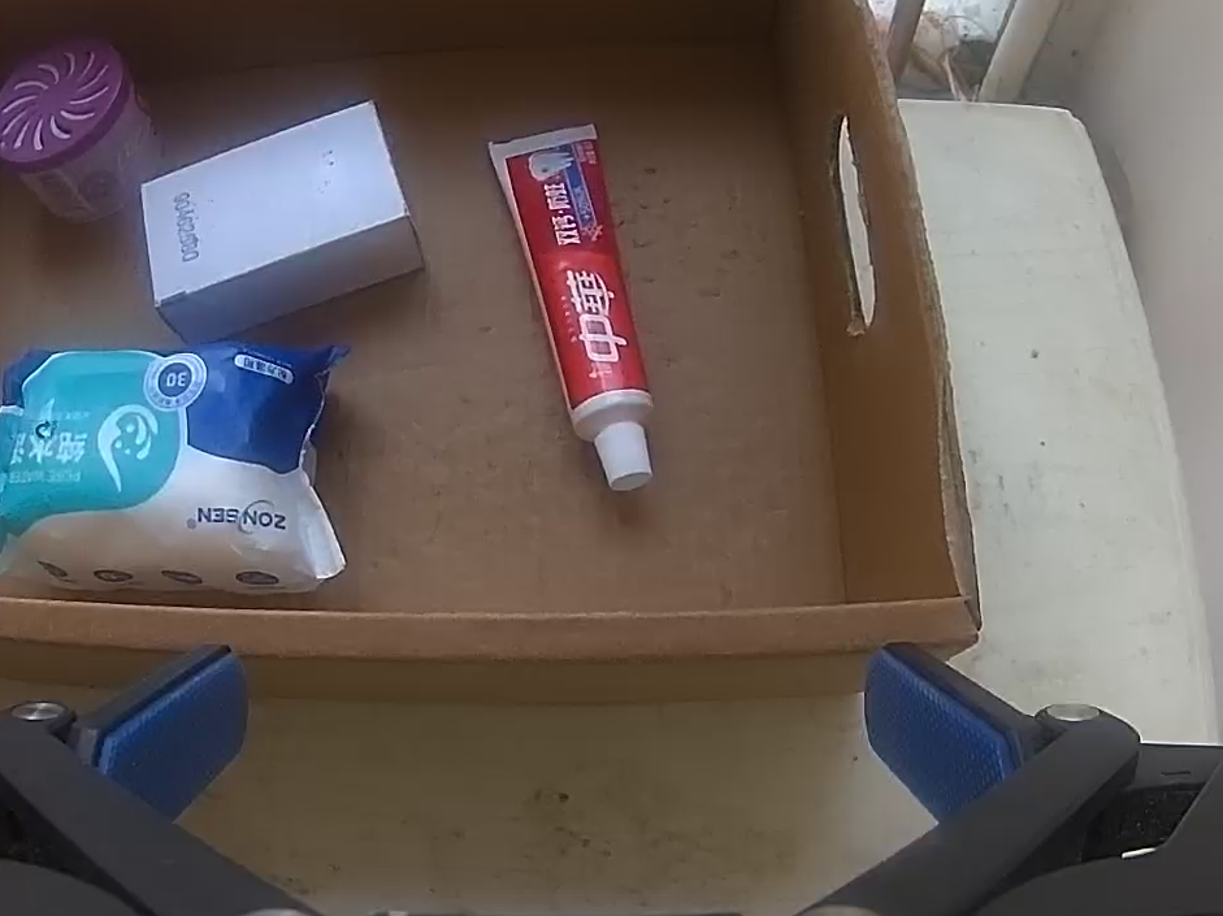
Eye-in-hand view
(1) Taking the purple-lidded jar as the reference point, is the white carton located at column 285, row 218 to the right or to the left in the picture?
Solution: right
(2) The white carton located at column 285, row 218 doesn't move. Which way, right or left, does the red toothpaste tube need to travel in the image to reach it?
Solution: left
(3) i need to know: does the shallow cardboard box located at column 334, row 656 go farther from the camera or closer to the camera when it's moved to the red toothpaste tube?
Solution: farther
